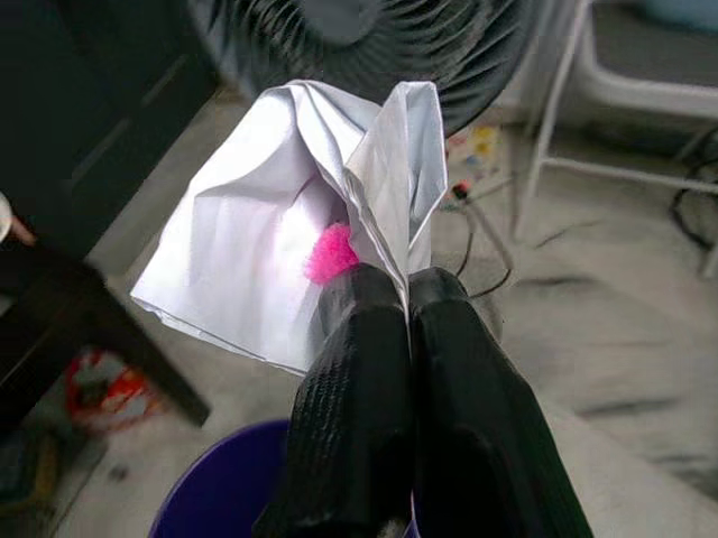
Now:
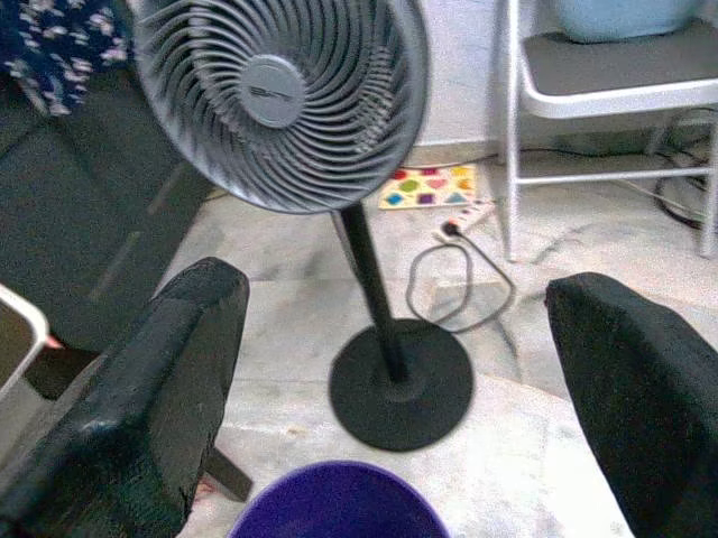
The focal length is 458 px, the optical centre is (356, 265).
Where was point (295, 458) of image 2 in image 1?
[258, 394]
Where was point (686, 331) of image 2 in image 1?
on the gripper
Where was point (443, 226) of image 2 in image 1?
[453, 188]
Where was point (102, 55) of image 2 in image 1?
out of view
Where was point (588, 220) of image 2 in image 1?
[601, 215]
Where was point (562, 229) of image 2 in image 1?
[573, 219]
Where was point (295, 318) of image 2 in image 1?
hidden
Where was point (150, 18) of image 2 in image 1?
out of view
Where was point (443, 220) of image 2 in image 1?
[455, 181]
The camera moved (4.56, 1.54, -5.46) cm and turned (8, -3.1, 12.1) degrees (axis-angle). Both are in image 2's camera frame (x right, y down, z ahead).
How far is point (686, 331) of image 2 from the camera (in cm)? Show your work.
In image 1: it moves with the camera, so can't triangulate
Depth by eye: about 7.1 cm
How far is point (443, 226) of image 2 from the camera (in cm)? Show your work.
In image 1: (453, 188)
Lens distortion: small
Corrected for the turn = (453, 188) rotated by (-8, 3.1, -12.1) degrees = (466, 231)
Shift in x = 466 - 443 = 23 px
Pixels from centre = 466 - 356 = 110 px
Depth = (focal length * move right - pixels from centre * move ahead) / shift = (458 * 4.56 - 110 * (-5.46)) / 23 = (2088.48 - (-600.6)) / 23 = 2689.08 / 23 = 116.9 cm
